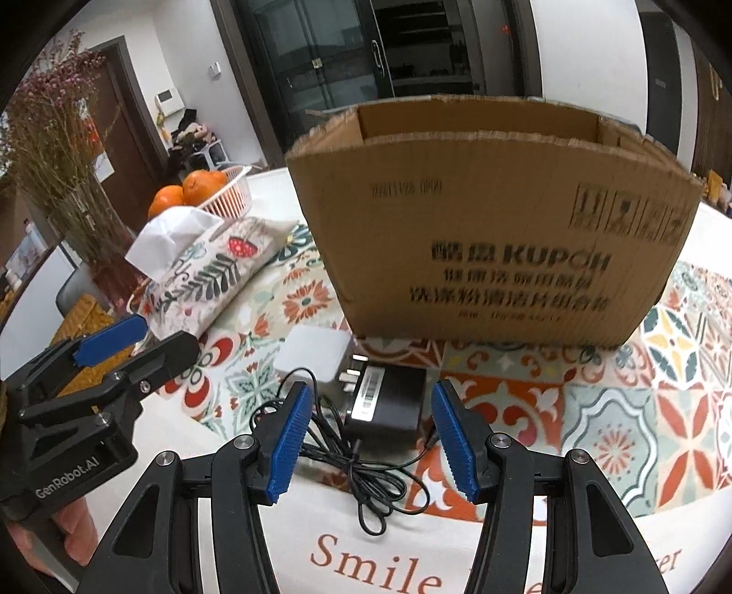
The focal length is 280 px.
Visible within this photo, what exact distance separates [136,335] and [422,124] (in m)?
0.277

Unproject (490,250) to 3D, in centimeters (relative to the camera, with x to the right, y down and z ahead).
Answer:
(6.2, -3.3, 13.4)

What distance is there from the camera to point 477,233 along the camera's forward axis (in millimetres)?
129

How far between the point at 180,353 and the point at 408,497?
5.83 inches

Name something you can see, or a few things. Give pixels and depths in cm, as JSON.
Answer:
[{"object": "black adapter", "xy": [387, 403], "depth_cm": 15.5}]

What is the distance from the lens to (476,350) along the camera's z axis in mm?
198

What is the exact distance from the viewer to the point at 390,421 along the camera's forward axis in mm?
146

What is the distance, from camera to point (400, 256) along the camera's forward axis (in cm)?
15.2

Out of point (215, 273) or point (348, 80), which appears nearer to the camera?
point (215, 273)

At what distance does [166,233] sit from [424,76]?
3.228m

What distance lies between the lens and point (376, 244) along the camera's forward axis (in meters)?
0.149

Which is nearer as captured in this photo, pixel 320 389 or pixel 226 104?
pixel 320 389

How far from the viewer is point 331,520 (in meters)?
0.139

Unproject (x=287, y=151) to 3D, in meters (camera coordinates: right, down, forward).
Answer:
(-0.527, -1.041, 1.519)

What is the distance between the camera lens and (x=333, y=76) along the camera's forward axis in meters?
1.088

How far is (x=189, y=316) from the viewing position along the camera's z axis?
24.5cm

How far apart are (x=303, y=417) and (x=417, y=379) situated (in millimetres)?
87

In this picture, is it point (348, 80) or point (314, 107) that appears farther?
point (314, 107)
